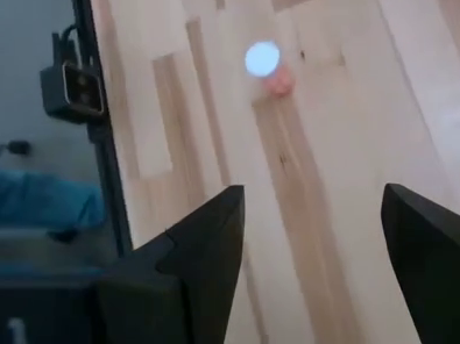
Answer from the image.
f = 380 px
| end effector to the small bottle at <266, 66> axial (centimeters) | 18.1 |
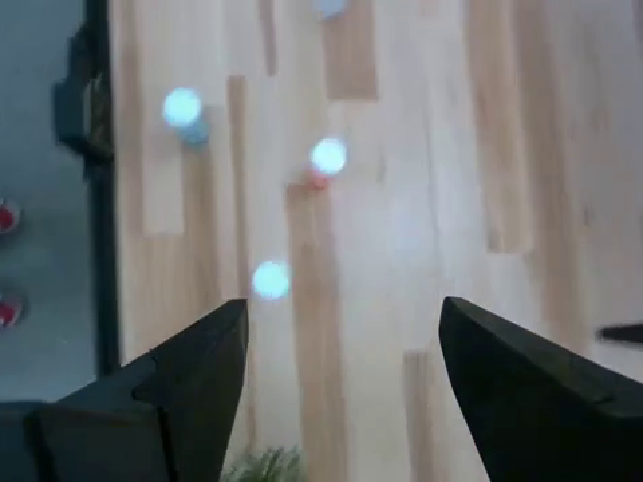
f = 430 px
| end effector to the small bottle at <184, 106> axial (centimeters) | 23.2 |
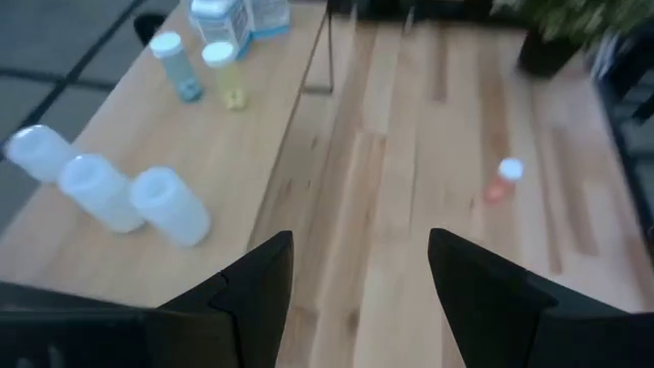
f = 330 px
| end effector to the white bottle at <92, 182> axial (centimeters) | 10.3 |
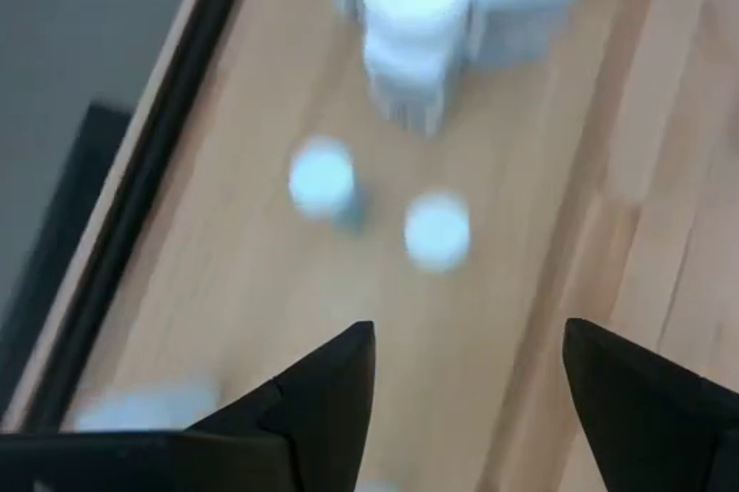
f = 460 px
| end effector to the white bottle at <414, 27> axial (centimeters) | 9.7 |
